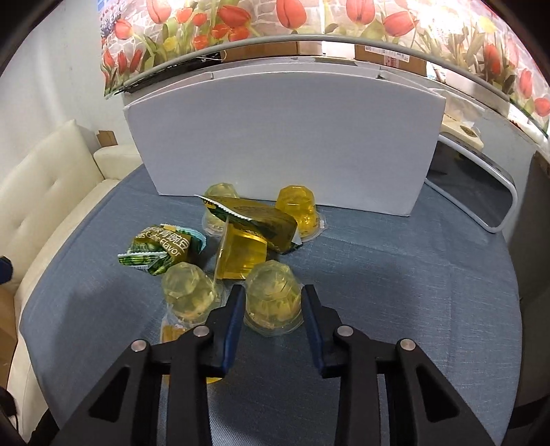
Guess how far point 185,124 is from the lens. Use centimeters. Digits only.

15.2

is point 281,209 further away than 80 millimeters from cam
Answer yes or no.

yes

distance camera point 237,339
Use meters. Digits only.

0.087

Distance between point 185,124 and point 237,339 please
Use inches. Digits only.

6.6

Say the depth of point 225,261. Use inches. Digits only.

5.3

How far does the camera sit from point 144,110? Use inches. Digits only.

5.7

